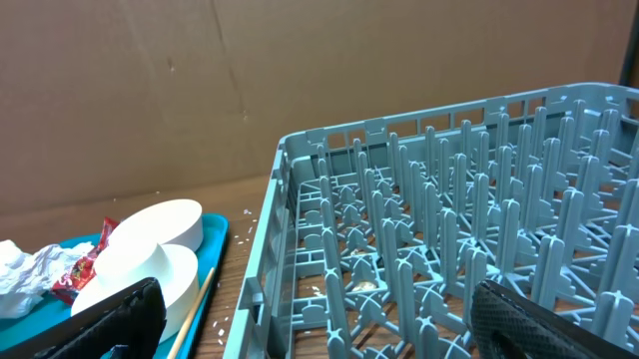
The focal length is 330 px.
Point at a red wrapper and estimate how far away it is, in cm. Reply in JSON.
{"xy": [70, 284], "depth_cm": 38.3}
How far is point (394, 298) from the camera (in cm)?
31.2
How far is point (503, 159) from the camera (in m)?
0.368
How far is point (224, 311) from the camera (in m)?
0.339
